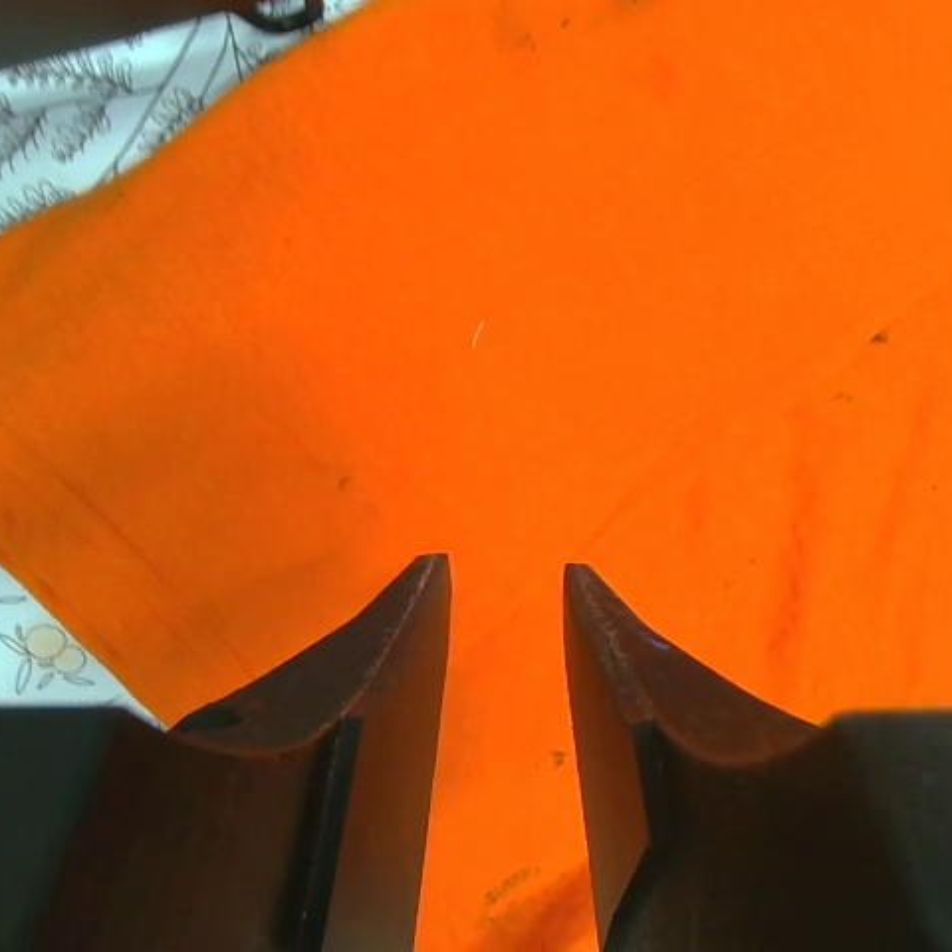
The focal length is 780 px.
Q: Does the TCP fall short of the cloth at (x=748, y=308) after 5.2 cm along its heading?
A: Yes
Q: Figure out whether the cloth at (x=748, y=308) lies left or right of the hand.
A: Right
